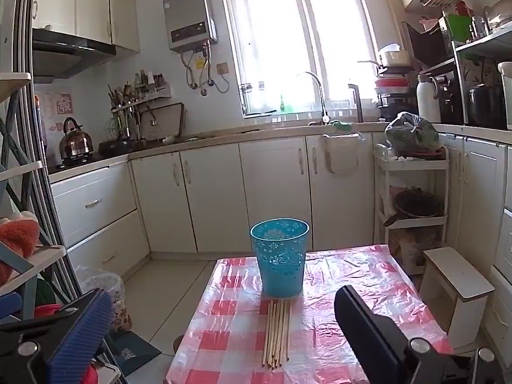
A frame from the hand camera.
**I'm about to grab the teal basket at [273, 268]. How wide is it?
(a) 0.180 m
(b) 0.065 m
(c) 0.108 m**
(c) 0.108 m

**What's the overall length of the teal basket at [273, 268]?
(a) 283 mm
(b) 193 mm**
(b) 193 mm

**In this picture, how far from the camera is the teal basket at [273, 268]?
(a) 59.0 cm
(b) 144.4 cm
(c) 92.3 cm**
(a) 59.0 cm

